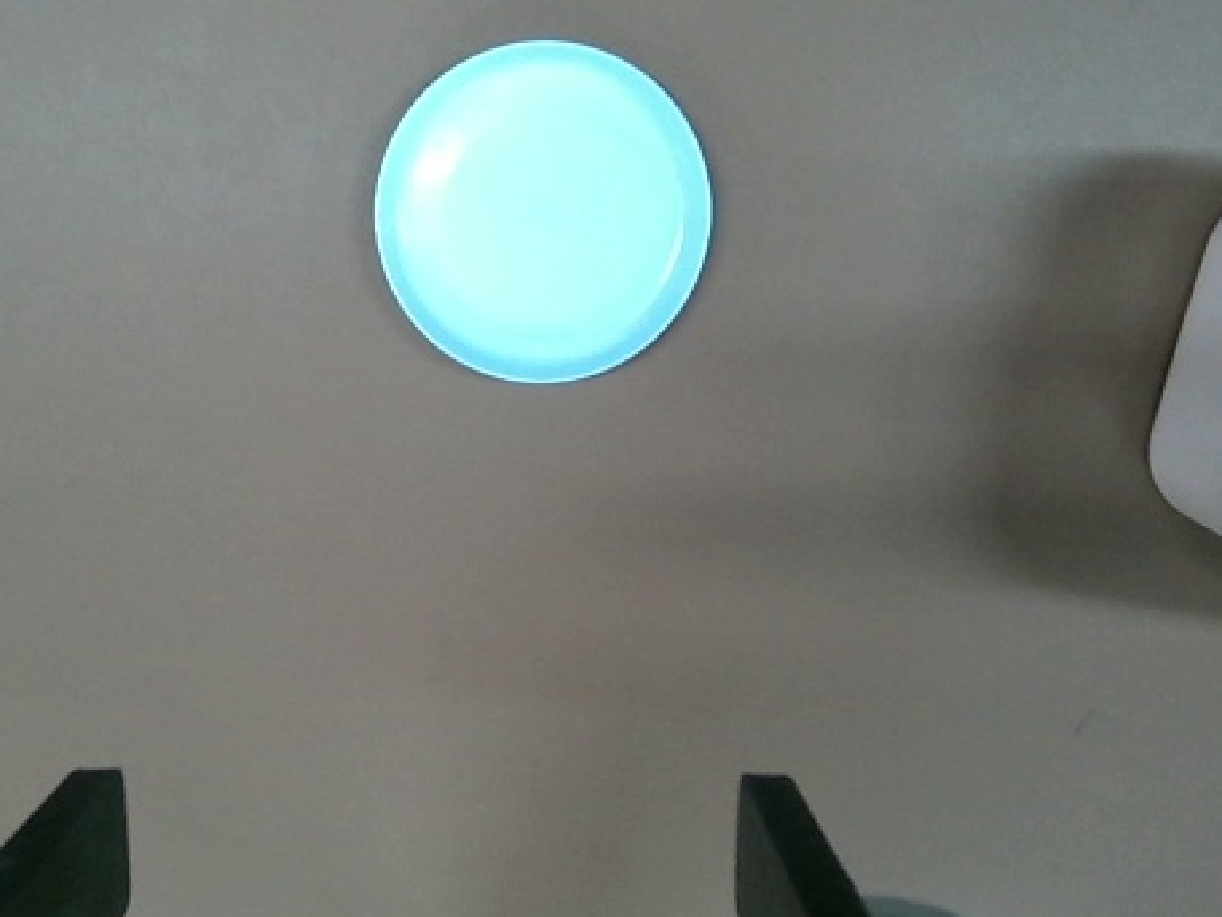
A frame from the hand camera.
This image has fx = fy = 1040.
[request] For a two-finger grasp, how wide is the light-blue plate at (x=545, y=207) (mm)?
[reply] About 186 mm
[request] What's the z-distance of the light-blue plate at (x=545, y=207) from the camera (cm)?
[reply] About 58.4 cm
